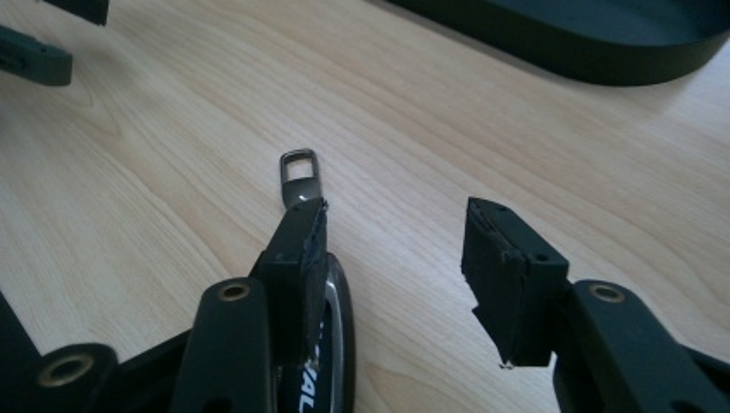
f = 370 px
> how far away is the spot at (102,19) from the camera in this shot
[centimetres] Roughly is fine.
roughly 25 centimetres
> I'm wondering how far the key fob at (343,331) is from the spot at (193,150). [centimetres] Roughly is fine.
roughly 15 centimetres
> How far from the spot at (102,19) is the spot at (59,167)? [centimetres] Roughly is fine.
roughly 11 centimetres
